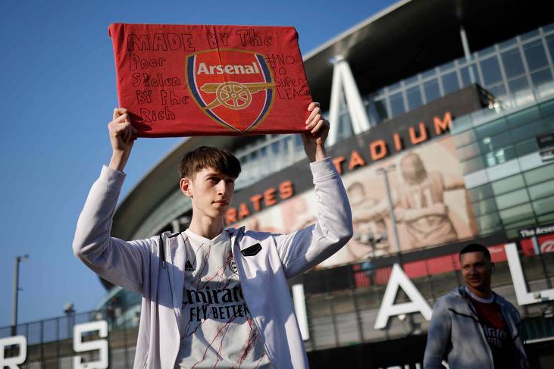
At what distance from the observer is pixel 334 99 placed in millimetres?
37498

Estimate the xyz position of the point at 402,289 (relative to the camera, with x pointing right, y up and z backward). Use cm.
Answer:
(312, -263, -1364)

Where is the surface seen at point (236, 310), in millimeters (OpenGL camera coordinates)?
(-195, -610, -2652)

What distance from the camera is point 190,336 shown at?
256 centimetres

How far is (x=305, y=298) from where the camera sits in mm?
14692

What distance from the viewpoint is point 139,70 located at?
10.1 ft

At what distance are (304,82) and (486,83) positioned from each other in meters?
30.6

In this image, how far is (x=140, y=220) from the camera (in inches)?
2259

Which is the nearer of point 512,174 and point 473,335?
point 473,335

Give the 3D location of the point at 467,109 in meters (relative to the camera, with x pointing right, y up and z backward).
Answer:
(10.20, 4.02, -29.25)

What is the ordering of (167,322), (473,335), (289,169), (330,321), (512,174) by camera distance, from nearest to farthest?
(167,322) → (473,335) → (330,321) → (512,174) → (289,169)

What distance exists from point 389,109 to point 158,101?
113 feet

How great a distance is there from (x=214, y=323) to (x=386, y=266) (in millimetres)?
13068

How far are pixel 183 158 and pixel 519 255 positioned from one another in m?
11.9

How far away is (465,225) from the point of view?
27317 mm

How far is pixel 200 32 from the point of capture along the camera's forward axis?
3304mm

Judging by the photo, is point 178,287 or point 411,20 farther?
point 411,20

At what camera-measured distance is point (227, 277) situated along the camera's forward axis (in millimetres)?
2749

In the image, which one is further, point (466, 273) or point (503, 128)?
point (503, 128)

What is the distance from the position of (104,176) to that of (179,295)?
0.66 metres

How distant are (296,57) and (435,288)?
36.8 feet

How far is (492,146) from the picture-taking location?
27.0 metres

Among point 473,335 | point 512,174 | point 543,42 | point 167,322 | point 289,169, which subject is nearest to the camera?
point 167,322
